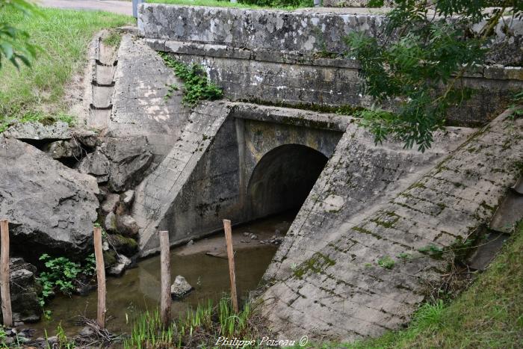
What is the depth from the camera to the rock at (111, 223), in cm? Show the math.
Edges: (110, 211), (111, 232)
Real size across the view ≈ 36.8 cm
Size in pixels = sqrt((111 - 110)^2 + (232 - 211)^2) = 21 px
Focal length ≈ 630 px
Depth = focal length * real size / size in pixels = 630 * 36.8 / 21 = 1104.0 cm
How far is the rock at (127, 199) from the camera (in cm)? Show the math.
Edges: (128, 190), (128, 206)
Real size across the view ≈ 32.0 cm
Size in pixels = 206 - 190 = 16 px
Depth = focal length * real size / size in pixels = 630 * 32.0 / 16 = 1260.0 cm
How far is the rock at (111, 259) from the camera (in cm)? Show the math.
Edges: (109, 249), (109, 266)
Real size across the view ≈ 29.6 cm
Size in pixels = 266 - 249 = 17 px
Depth = focal length * real size / size in pixels = 630 * 29.6 / 17 = 1096.9 cm
